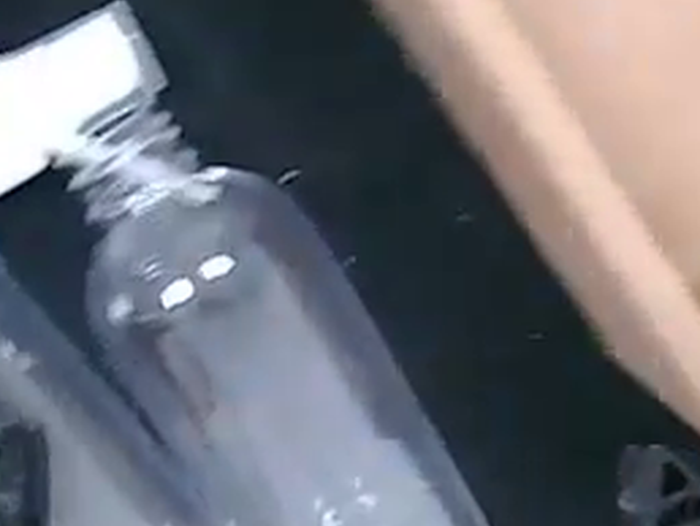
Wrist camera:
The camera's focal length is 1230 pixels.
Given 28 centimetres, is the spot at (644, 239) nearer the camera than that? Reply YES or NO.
YES
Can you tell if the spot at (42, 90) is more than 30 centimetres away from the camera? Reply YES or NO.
NO
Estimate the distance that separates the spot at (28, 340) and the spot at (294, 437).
5.4 centimetres
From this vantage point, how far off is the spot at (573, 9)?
24.1 centimetres
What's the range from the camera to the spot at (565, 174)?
19.0 centimetres
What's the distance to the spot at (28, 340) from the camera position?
22.7 centimetres
